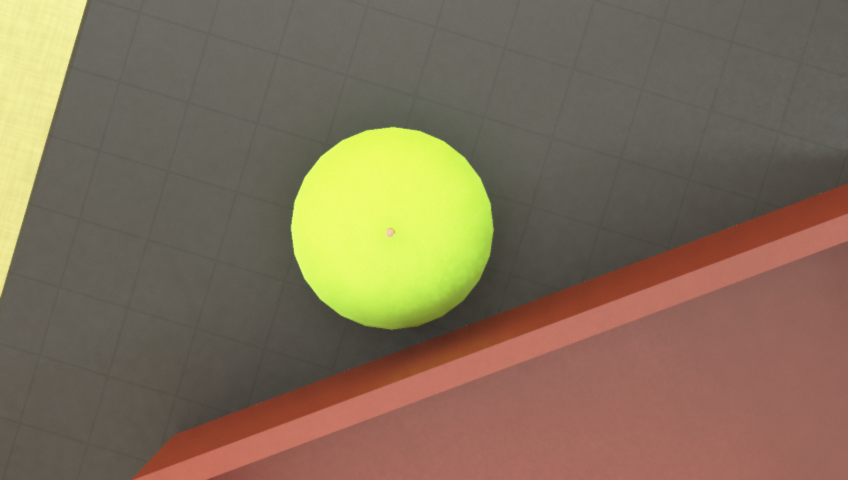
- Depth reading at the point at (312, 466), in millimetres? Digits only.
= 498
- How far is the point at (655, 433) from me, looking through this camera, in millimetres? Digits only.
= 497
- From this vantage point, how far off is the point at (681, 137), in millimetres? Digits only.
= 496
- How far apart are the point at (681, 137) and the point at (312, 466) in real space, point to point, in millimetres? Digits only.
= 160
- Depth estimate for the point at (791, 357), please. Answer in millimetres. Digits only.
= 496
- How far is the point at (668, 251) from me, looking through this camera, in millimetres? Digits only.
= 495
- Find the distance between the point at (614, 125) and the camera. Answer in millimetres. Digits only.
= 496
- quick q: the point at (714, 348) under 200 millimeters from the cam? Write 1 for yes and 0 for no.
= 0
